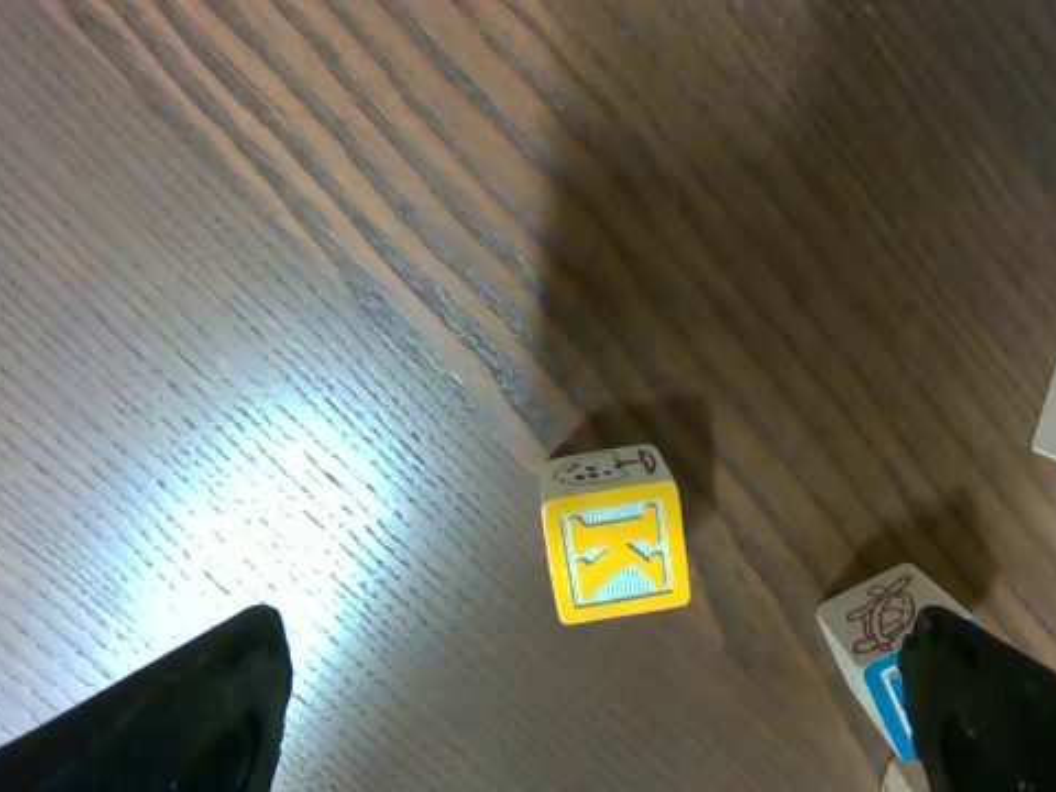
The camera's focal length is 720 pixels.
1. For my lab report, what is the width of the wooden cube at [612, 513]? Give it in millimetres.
29
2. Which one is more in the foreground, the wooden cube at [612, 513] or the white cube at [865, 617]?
wooden cube
